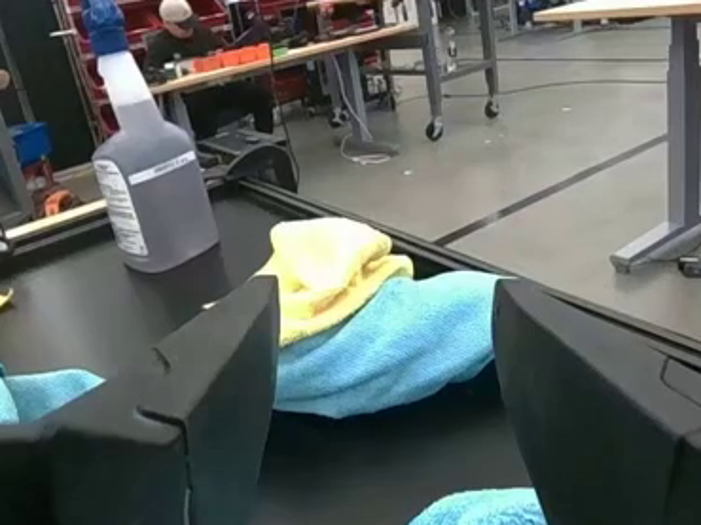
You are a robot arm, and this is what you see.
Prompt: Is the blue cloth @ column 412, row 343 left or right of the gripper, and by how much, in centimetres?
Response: 3.3 centimetres to the right

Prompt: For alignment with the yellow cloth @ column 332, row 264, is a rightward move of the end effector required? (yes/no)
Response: No

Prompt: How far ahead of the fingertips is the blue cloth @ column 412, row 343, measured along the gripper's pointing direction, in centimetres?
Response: 19.6 centimetres

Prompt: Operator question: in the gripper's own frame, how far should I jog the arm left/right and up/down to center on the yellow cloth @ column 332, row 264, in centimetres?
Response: 1.2 centimetres to the left, 11.7 centimetres down

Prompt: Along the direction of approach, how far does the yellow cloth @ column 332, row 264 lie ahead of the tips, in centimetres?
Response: 24.4 centimetres

